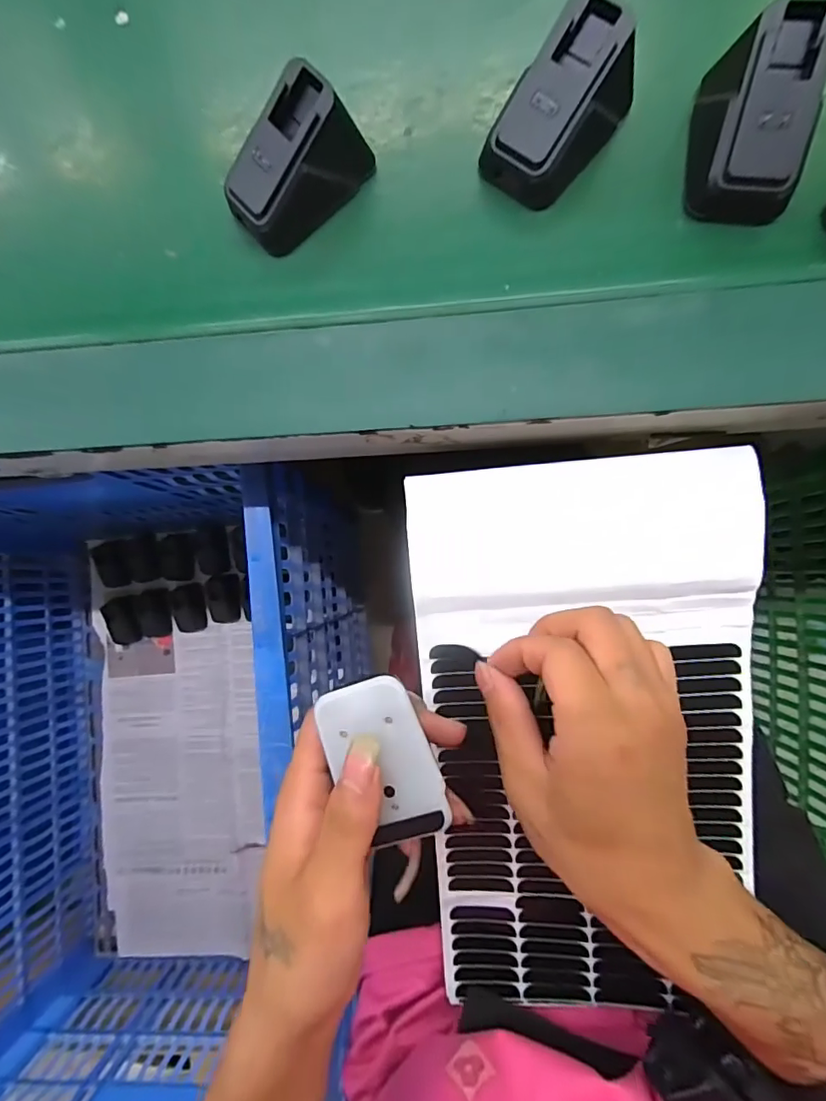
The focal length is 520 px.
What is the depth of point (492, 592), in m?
0.24
